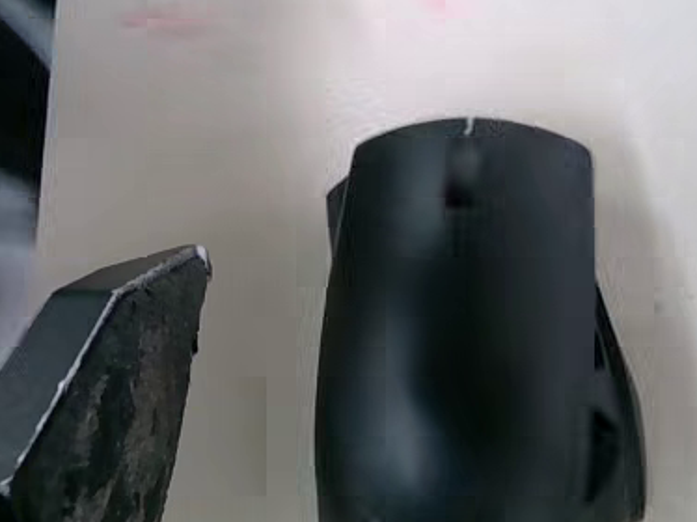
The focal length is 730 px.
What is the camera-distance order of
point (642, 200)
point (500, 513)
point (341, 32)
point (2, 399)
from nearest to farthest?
1. point (2, 399)
2. point (500, 513)
3. point (642, 200)
4. point (341, 32)

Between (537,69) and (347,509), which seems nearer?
(347,509)

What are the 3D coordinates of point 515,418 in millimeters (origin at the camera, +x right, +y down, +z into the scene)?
(30, 28, 131)

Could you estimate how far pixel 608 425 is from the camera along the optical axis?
0.142 m

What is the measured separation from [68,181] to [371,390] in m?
0.126

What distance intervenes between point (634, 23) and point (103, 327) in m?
0.179

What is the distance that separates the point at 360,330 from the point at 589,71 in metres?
0.101

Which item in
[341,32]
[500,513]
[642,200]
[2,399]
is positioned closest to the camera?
[2,399]

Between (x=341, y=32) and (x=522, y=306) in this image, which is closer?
(x=522, y=306)

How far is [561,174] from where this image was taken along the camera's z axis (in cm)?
15.5

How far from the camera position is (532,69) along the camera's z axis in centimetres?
19.8

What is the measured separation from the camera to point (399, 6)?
217mm

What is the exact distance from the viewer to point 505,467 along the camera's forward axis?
128mm

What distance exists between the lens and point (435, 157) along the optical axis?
15.5 cm

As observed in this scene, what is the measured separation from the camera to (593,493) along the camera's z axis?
0.447 feet

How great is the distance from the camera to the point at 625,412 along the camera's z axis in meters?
0.146

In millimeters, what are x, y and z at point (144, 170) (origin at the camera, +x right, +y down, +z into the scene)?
(-59, -26, 213)

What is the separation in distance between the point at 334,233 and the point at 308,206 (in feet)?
0.080

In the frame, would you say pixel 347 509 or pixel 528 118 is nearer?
pixel 347 509

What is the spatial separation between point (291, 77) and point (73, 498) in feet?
0.556

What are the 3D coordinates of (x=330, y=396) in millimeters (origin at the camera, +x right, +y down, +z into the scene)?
(-4, 27, 151)

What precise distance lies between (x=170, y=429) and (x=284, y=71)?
0.504 ft

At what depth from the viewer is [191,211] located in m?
0.204
